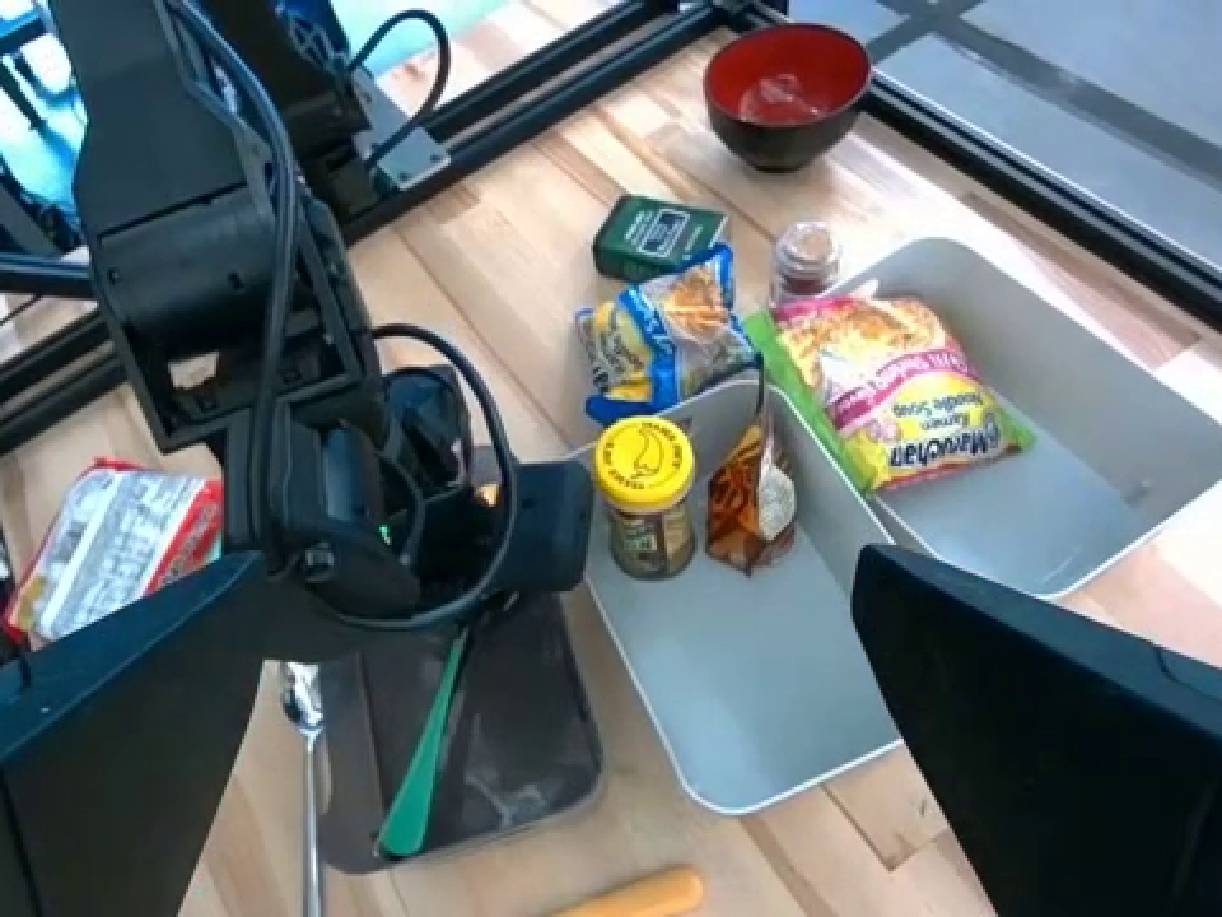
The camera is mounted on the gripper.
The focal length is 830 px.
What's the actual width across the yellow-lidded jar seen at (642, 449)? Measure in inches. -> 1.6 inches
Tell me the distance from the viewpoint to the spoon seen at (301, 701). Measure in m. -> 0.478 meters
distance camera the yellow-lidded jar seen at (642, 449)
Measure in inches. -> 15.9 inches
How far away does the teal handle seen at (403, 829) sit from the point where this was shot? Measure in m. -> 0.440 meters
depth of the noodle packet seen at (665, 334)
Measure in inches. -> 19.3 inches
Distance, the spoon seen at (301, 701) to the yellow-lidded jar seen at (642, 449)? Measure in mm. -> 246 millimeters
